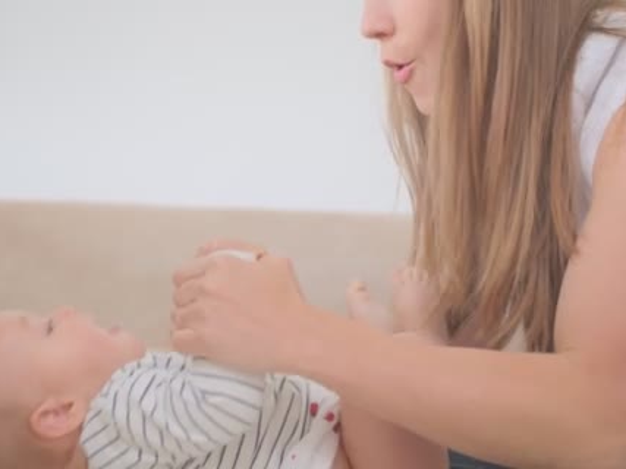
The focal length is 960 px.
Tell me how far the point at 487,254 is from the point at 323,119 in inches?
43.2

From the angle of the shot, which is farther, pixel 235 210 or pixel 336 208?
pixel 336 208

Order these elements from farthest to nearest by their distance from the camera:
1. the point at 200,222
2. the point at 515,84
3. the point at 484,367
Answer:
1. the point at 200,222
2. the point at 515,84
3. the point at 484,367

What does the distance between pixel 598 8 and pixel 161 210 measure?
0.94m

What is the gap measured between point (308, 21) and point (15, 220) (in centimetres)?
76

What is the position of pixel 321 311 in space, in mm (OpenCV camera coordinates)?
(7, 64, 804)

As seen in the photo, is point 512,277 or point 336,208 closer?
point 512,277

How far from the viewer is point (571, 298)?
2.65ft

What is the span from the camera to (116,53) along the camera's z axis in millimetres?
1953

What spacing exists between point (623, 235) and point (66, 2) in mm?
1435

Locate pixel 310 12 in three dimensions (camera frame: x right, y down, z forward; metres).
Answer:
(-0.01, -0.46, 2.01)

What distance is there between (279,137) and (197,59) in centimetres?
23

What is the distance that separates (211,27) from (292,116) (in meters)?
0.25

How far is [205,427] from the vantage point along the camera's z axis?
0.85 meters

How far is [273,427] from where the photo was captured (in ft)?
3.06

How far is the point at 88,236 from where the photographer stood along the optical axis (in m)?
1.63

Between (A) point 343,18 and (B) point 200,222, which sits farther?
(A) point 343,18

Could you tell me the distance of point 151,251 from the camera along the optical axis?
64.6 inches

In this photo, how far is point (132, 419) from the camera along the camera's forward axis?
87 centimetres

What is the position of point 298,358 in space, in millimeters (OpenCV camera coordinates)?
(-12, 100, 778)

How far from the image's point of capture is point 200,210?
1695 millimetres

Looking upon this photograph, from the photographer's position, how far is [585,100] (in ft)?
2.95

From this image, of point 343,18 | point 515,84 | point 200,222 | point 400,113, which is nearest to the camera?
point 515,84
